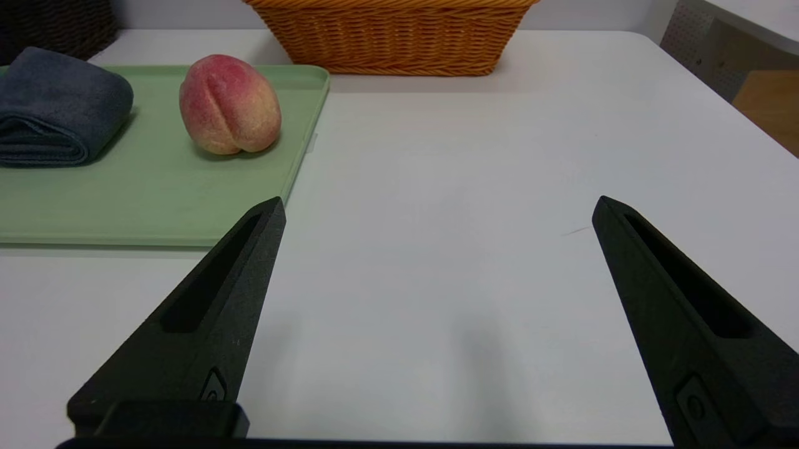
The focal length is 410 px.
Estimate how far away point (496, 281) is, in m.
0.238
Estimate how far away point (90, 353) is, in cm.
20.3
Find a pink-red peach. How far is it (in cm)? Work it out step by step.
Location: (229, 103)
Opposite edges: (224, 55), (234, 154)
Span in pixels = √((234 − 224)² + (154 − 55)²) = 100 px
True span ≈ 7.2 cm
Depth = focal length × true span ÷ span in pixels = 410 × 7.2 ÷ 100 = 29.5 cm
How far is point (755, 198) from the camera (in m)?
0.293
